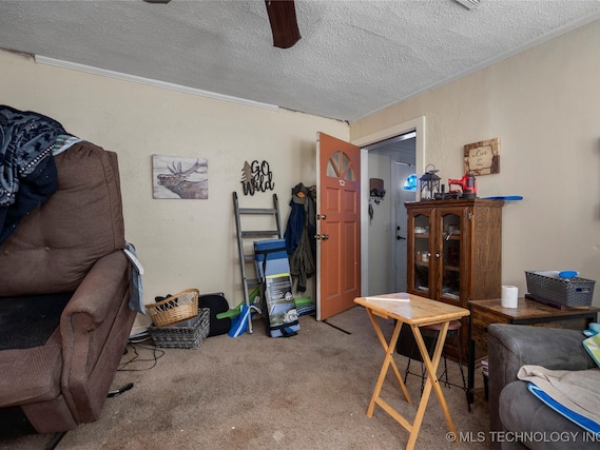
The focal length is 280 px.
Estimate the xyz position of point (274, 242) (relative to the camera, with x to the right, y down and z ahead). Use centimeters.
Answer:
(-25, 18, 279)

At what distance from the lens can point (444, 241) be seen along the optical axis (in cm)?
217

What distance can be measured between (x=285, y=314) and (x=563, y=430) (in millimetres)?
2031

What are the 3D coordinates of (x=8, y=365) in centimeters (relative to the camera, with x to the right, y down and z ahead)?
(-106, 51, 104)

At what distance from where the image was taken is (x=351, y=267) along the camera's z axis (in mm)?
3291

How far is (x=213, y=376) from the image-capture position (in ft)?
6.22

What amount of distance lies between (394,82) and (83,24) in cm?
233

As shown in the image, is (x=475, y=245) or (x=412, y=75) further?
(x=412, y=75)

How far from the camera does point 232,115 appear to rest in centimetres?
289

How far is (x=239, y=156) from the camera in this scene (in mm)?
2936

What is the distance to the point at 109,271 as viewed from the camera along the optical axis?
1426 millimetres

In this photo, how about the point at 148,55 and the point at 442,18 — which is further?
the point at 148,55

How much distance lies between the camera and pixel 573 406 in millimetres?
869

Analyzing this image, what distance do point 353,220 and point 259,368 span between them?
194 cm

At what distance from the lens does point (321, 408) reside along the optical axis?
1.55 metres

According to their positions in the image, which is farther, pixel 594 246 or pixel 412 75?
pixel 412 75

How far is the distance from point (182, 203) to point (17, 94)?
138 centimetres

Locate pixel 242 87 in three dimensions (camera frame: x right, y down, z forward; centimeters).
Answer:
(-54, -128, 265)

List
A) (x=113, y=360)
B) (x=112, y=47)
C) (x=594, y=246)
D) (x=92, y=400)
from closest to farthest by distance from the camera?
(x=92, y=400)
(x=113, y=360)
(x=594, y=246)
(x=112, y=47)

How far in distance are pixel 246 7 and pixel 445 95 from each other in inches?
71.0

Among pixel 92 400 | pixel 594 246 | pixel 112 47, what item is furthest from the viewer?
pixel 112 47

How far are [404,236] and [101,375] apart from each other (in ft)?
12.8

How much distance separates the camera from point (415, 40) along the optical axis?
1.92 metres
